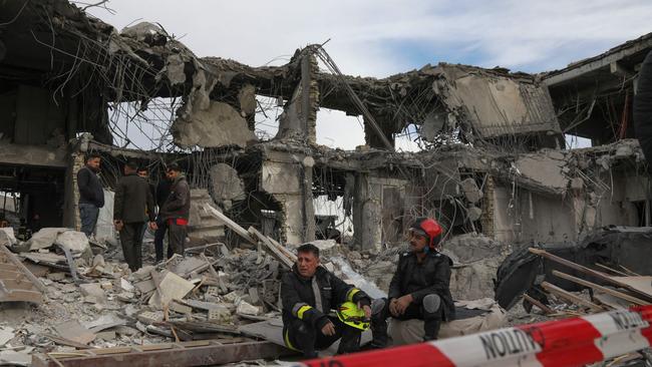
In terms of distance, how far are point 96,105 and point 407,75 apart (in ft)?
29.1

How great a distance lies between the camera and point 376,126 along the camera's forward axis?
15391 mm

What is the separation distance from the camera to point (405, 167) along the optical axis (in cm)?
1542

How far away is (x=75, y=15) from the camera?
11.2 m

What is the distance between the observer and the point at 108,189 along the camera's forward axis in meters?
13.4

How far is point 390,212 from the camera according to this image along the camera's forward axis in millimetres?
15641

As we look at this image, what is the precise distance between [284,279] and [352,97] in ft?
38.3

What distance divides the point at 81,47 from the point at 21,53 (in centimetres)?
225

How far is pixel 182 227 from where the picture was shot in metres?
8.49

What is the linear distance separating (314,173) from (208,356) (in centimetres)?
1028

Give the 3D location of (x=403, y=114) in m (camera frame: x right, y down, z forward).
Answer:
(2.40, -2.12, 17.48)

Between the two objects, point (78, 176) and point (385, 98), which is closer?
point (78, 176)

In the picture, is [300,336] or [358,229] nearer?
[300,336]

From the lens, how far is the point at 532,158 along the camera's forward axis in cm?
1534

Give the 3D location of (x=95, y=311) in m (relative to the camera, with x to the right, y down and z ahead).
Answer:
(-2.62, 1.46, 6.46)

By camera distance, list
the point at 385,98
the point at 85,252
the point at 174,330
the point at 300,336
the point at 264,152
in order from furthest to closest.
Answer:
the point at 385,98 > the point at 264,152 > the point at 85,252 > the point at 174,330 > the point at 300,336

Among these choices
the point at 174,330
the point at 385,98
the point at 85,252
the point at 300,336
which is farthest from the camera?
the point at 385,98

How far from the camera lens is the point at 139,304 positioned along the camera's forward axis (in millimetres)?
6855

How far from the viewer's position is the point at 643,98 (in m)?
3.45

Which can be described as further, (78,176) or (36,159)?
(36,159)

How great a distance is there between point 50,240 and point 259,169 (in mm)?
6356

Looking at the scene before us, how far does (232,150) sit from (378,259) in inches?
190

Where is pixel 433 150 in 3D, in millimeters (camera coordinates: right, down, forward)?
(2908, -879, 15289)
